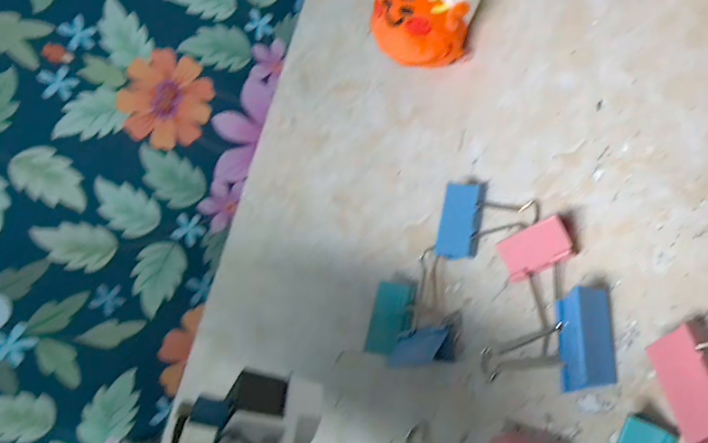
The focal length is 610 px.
The z-distance from the camera to the point at column 520, row 184 is 0.404 metres.
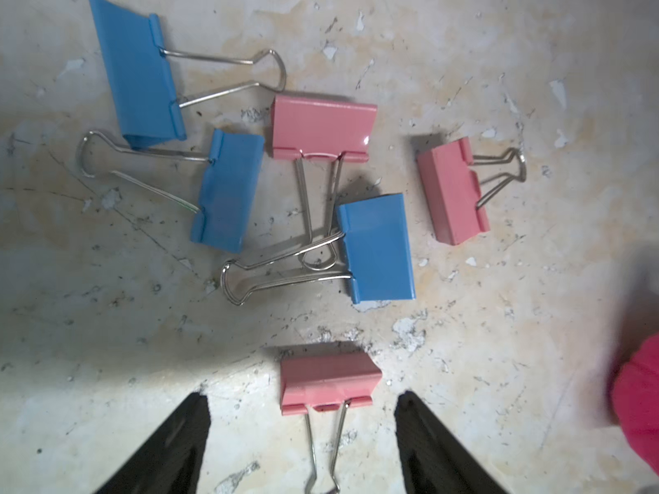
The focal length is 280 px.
The z-distance from the camera to the point at column 181, row 154 is 0.129 metres.
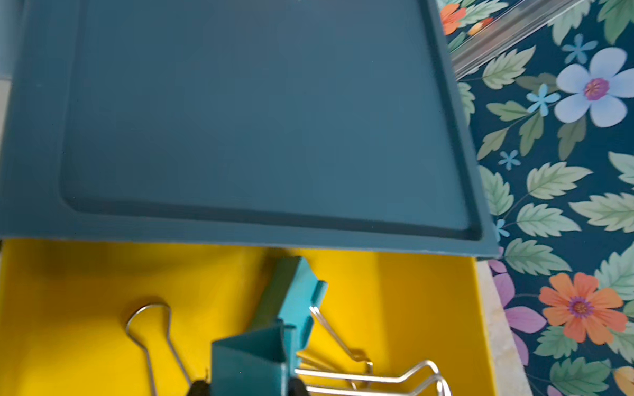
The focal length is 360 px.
The z-distance from the camera to the point at column 512, row 77 is 0.592 metres.
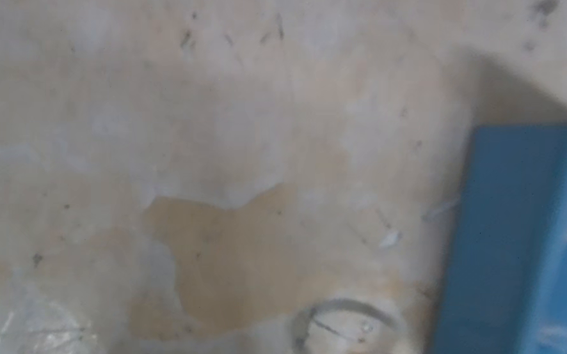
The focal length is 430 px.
The z-distance from the camera to the point at column 394, row 219 is 0.095 metres.
